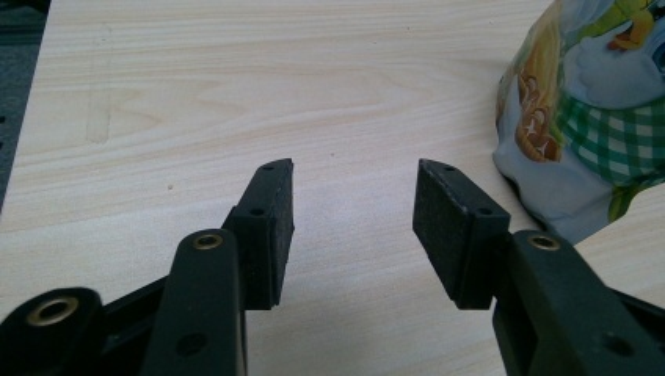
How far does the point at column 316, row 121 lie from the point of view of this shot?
177 millimetres.
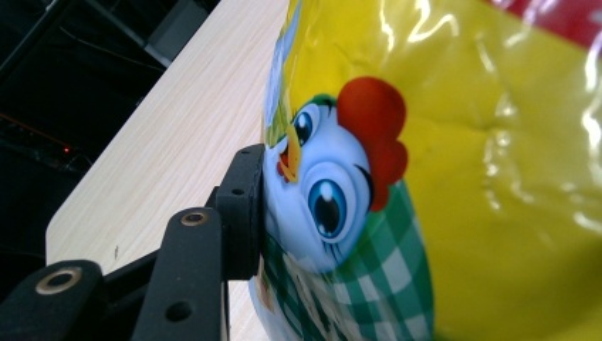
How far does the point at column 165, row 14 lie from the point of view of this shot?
1775 millimetres.
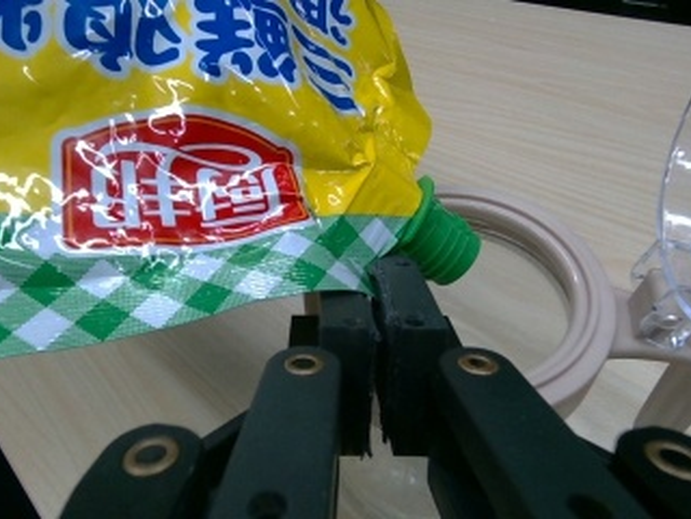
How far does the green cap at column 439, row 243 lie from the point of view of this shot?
106 millimetres.
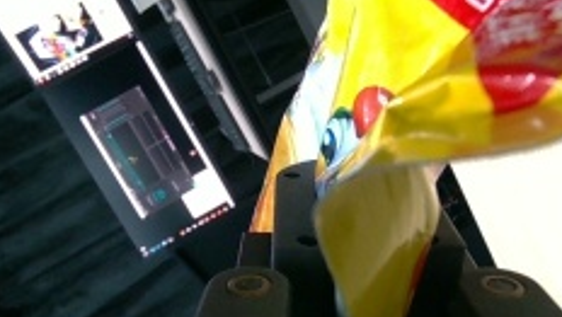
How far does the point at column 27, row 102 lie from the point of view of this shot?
2313 millimetres.
